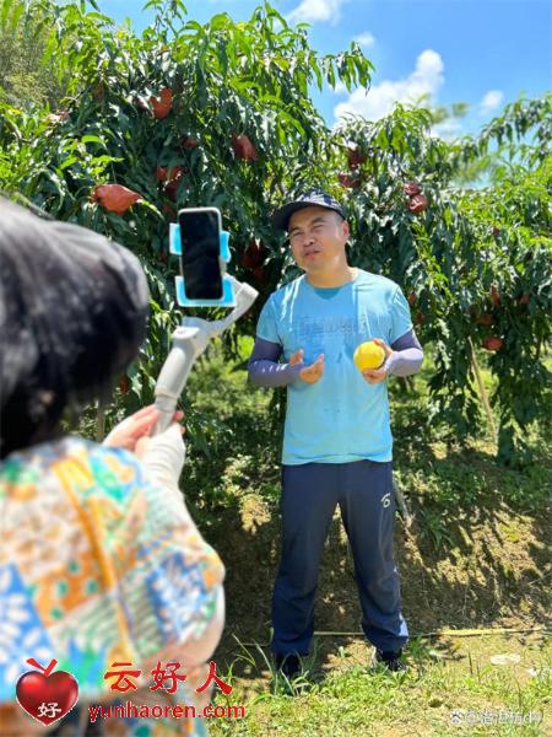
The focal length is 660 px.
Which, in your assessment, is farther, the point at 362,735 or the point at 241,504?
the point at 241,504

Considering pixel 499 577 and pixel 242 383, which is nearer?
pixel 499 577

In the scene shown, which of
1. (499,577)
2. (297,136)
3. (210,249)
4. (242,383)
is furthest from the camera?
(242,383)

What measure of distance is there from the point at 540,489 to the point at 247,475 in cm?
170

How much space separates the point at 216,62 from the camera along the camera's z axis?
2262 millimetres

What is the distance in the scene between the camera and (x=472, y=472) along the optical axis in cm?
389

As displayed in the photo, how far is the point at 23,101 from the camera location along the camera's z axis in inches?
111

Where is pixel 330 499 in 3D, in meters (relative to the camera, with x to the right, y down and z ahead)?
(0.18, 0.42, 2.13)

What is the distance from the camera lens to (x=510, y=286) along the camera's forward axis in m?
3.29

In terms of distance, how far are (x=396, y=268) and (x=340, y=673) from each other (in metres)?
1.66

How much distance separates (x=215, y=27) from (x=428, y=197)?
1.18 metres

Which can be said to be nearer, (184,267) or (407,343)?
(184,267)

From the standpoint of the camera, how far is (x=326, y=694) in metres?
2.19

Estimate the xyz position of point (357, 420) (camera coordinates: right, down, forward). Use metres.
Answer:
(0.26, 0.16, 2.09)

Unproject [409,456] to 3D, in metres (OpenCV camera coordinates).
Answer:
(0.82, 0.54, 4.10)

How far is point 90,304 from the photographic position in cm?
76

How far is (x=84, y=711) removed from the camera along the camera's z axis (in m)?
0.78

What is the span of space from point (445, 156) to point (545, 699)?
249cm

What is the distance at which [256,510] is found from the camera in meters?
3.33

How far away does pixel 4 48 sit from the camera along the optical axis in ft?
10.8

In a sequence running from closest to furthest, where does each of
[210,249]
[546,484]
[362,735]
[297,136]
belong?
[210,249] < [362,735] < [297,136] < [546,484]

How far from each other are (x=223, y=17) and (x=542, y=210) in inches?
77.0

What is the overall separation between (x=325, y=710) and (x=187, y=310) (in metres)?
1.42
